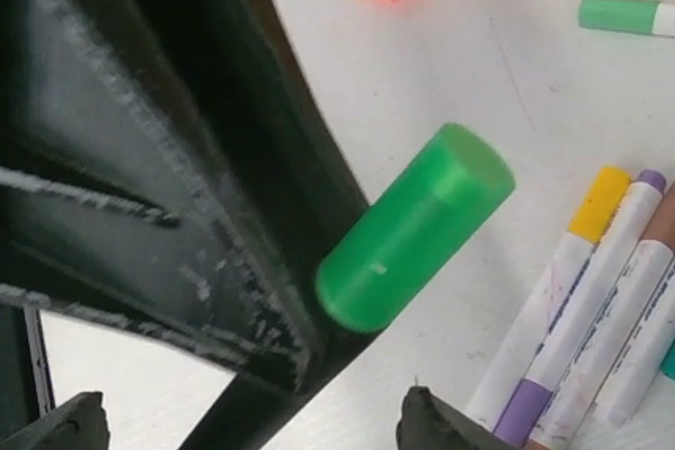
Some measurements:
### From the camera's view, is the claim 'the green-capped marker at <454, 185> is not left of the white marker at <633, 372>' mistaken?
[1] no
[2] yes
2

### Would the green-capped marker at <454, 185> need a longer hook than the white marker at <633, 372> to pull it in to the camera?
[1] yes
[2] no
2

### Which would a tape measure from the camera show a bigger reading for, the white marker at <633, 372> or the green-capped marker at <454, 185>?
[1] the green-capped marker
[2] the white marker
2

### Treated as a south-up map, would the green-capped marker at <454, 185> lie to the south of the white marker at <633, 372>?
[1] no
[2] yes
2

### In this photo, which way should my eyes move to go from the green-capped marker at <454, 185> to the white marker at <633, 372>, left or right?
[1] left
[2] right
2

